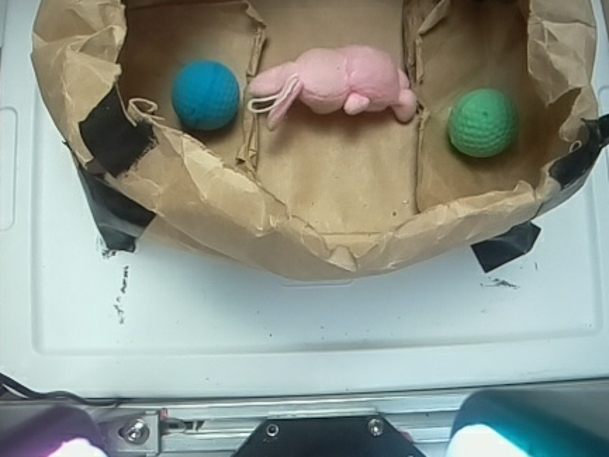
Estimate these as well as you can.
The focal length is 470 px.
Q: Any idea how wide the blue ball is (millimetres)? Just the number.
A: 40
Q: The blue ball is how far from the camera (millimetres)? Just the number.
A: 269
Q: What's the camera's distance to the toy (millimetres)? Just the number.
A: 264
